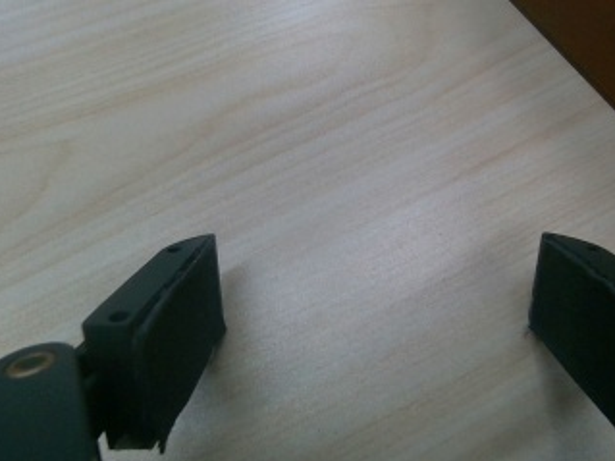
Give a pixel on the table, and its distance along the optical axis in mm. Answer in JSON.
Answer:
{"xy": [313, 145], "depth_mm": 128}

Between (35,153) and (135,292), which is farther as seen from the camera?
(35,153)

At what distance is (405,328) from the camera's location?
4.17 inches

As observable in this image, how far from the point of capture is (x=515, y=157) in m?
0.122

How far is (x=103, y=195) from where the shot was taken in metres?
0.127

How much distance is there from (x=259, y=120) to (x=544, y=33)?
102mm

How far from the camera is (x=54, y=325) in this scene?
0.373 ft

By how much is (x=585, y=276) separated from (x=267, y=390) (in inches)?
2.93

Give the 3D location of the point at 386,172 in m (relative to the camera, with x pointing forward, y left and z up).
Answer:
(0.123, -0.024, 0.017)

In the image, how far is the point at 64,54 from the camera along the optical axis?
14.8cm

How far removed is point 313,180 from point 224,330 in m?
0.049

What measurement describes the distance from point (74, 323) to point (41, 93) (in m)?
0.079

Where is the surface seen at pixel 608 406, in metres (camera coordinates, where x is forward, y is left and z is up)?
(0.066, -0.050, -0.029)

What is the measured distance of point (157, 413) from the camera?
0.216 ft

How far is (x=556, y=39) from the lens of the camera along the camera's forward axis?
13.4cm

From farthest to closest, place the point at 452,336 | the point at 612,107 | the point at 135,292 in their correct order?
the point at 612,107
the point at 452,336
the point at 135,292

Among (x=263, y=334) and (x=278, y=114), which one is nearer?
(x=263, y=334)

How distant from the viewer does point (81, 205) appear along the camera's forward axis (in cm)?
12.6
